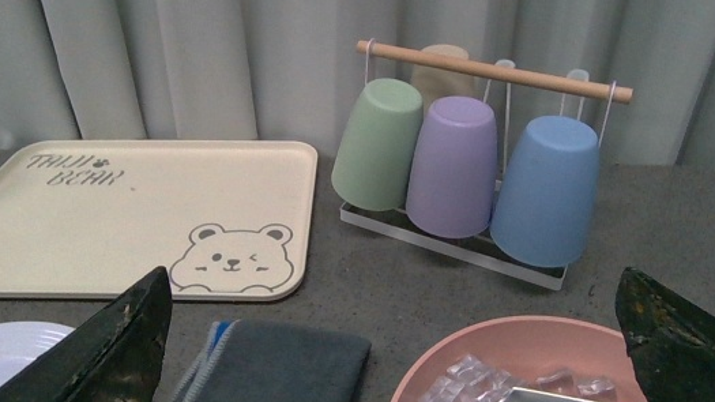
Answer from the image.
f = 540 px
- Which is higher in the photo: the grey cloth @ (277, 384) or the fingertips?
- In the photo, the fingertips appear higher than the grey cloth @ (277, 384).
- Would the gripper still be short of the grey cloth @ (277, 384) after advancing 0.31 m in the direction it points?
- nope
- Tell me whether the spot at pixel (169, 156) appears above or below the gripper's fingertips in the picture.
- The spot at pixel (169, 156) appears above the gripper's fingertips in the picture.
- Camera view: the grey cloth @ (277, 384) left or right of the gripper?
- Left, no doubt.
